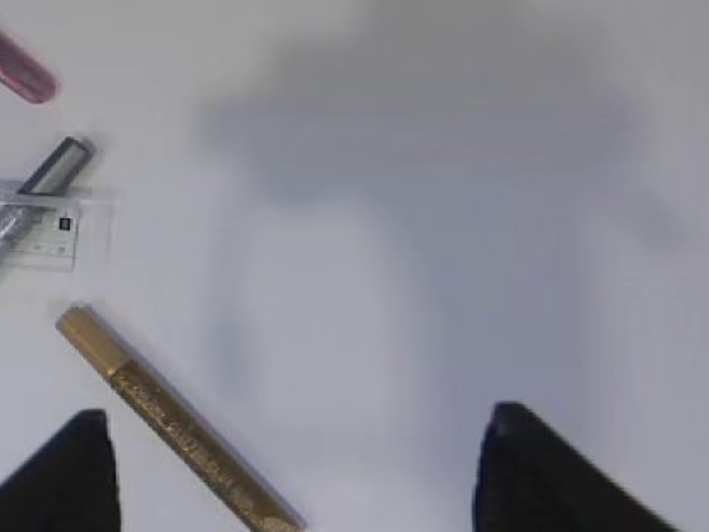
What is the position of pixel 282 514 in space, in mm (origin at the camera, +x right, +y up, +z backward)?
(-29, -97, -329)

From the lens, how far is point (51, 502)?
0.09m

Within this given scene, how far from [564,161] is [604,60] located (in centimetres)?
4.2

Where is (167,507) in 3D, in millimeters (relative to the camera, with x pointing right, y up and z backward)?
(-76, -98, -338)

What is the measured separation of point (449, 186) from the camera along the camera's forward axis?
33.7 centimetres

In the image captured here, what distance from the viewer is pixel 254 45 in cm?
34.2

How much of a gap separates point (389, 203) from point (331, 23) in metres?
0.08

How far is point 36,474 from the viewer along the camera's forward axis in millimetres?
95

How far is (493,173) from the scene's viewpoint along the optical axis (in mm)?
336

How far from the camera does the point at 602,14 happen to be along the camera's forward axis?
0.34m

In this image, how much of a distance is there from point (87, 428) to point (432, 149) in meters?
0.25

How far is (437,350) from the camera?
0.34m

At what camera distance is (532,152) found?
33.6cm

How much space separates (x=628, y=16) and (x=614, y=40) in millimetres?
11
